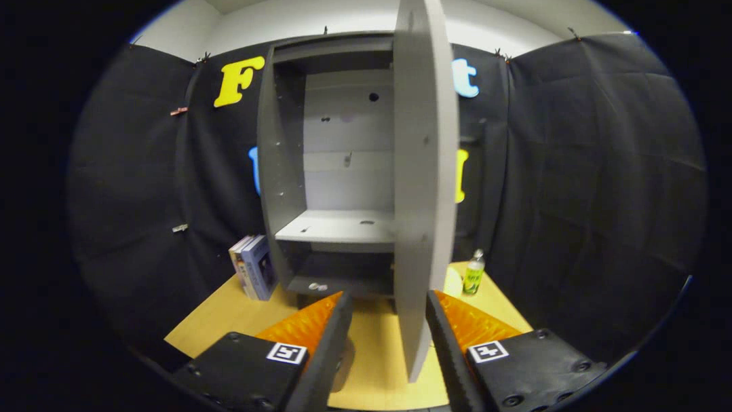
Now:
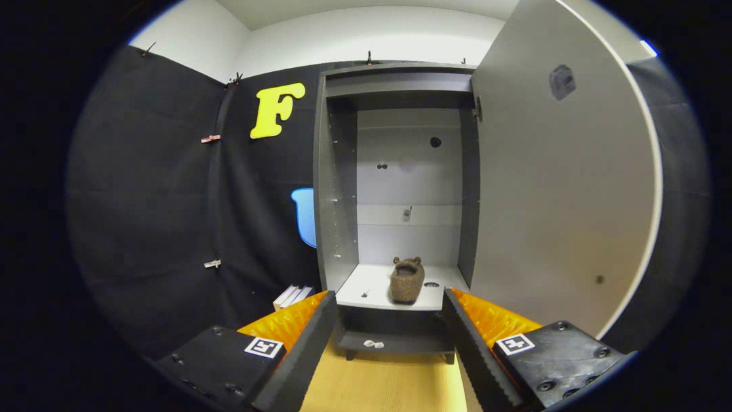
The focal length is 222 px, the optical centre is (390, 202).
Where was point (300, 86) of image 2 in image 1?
[261, 59]
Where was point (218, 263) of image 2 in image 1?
[184, 226]
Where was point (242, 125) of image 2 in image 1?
[207, 96]
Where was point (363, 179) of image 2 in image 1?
[309, 132]
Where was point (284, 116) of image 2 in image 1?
[245, 85]
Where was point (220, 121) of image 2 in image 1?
[188, 95]
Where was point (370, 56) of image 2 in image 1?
[326, 30]
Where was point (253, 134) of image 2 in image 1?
[216, 103]
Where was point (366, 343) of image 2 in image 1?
[310, 286]
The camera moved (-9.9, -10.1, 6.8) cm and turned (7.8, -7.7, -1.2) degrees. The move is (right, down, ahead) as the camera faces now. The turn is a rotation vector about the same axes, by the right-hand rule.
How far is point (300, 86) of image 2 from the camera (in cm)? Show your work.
In image 1: (261, 59)
Lens distortion: too large to triangulate
Depth by eye: about 78.5 cm
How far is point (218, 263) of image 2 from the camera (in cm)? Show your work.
In image 1: (184, 226)
Lens distortion: too large to triangulate
Depth by eye: about 75.7 cm
